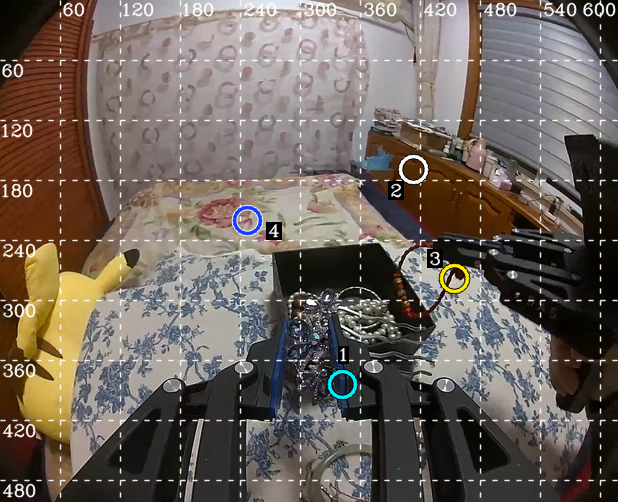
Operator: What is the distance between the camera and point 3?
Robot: About 32.2 cm
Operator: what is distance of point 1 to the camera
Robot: About 7.7 cm
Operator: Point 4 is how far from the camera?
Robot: About 95.0 cm
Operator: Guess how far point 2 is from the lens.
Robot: About 156.6 cm
